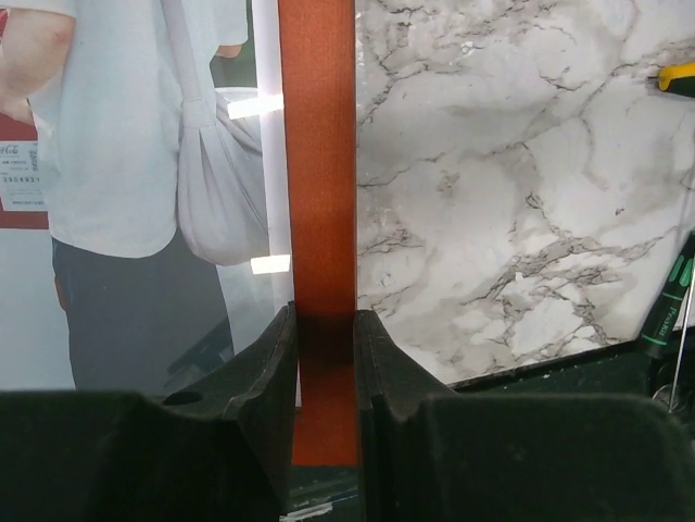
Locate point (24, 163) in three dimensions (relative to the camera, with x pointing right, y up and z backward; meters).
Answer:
(-0.157, 0.049, -0.203)

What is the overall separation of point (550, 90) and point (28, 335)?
323 mm

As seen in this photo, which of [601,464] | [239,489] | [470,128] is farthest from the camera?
[470,128]

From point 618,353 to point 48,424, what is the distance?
386 millimetres

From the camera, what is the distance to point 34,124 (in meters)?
0.196

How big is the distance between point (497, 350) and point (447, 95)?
176 mm

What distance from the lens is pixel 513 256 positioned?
11.04 inches

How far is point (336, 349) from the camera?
15.0 cm

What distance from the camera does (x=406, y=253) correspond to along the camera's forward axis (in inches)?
10.31

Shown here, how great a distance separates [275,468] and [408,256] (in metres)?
0.184

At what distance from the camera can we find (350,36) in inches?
4.59

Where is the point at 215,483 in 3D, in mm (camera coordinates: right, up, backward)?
(-18, -29, -57)

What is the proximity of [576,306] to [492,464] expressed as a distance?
1.033ft

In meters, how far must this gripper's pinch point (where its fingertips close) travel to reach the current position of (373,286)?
0.116

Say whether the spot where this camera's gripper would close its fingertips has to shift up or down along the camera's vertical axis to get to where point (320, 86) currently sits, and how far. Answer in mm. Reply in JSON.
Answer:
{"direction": "up", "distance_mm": 70}

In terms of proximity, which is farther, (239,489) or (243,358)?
(243,358)

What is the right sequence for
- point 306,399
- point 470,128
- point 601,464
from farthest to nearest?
point 470,128
point 306,399
point 601,464

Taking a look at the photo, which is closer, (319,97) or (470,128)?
(319,97)

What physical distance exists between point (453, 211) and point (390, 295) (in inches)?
2.54

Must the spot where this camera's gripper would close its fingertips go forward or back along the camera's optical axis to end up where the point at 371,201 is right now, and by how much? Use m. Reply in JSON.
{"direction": "forward", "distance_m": 0.097}

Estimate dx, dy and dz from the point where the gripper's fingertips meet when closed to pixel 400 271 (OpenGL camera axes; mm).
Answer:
(37, 16, -115)

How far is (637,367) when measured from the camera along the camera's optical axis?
341mm

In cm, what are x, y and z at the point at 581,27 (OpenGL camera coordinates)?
(13.3, 13.7, -24.2)

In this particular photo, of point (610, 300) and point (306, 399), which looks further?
point (610, 300)

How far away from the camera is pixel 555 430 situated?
32 millimetres

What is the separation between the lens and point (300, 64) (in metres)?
0.119

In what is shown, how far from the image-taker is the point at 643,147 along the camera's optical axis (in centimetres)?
27.7
